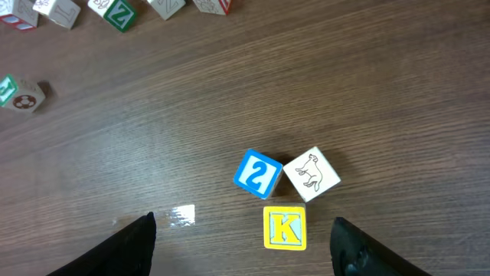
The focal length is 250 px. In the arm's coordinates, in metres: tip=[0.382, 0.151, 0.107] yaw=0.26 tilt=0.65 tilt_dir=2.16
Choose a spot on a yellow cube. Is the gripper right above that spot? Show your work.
Yellow cube: pixel (285, 218)
Going straight down, the gripper lands at: (271, 207)
Error right in the picture ≈ 0.010 m
Error up in the picture ≈ -0.006 m
Picture right, in the arm's axes = (cos(yaw), sin(yaw)) = (cos(0.26), sin(0.26)) = (0.966, 0.257)
Picture up, in the arm's axes = (-sin(yaw), cos(yaw)) = (-0.257, 0.966)
Move = error right × picture right + error up × picture up = 0.010 × (0.966, 0.257) + (-0.006) × (-0.257, 0.966) = (0.011, -0.003) m
Target = tip + move = (0.382, 0.151) + (0.011, -0.003) = (0.393, 0.148) m
Length of the move = √(0.011² + (-0.003)²) = 0.011 m
Lined up (within 0.02 m)? 0.011 < 0.02, so yes
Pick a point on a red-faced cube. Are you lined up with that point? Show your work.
Red-faced cube: pixel (17, 14)
Going straight down, the gripper lands at: (271, 207)
Error right in the picture ≈ -0.313 m
Error up in the picture ≈ 0.219 m
Picture right, in the arm's axes = (cos(yaw), sin(yaw)) = (cos(0.26), sin(0.26)) = (0.966, 0.257)
Picture up, in the arm's axes = (-sin(yaw), cos(yaw)) = (-0.257, 0.966)
Move = error right × picture right + error up × picture up = -0.313 × (0.966, 0.257) + 0.219 × (-0.257, 0.966) = (-0.359, 0.131) m
Target = tip + move = (0.382, 0.151) + (-0.359, 0.131) = (0.023, 0.282) m
Length of the move = √((-0.359)² + 0.131²) = 0.382 m
Lined up (within 0.02 m)? 0.382 ≥ 0.02, so no
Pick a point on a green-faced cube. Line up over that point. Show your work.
Green-faced cube: pixel (23, 96)
Going straight down, the gripper lands at: (271, 207)
Error right in the picture ≈ -0.284 m
Error up in the picture ≈ 0.111 m
Picture right, in the arm's axes = (cos(yaw), sin(yaw)) = (cos(0.26), sin(0.26)) = (0.966, 0.257)
Picture up, in the arm's axes = (-sin(yaw), cos(yaw)) = (-0.257, 0.966)
Move = error right × picture right + error up × picture up = -0.284 × (0.966, 0.257) + 0.111 × (-0.257, 0.966) = (-0.303, 0.034) m
Target = tip + move = (0.382, 0.151) + (-0.303, 0.034) = (0.079, 0.185) m
Length of the move = √((-0.303)² + 0.034²) = 0.305 m
Lined up to begin with (within 0.02 m)? 0.305 ≥ 0.02, so no
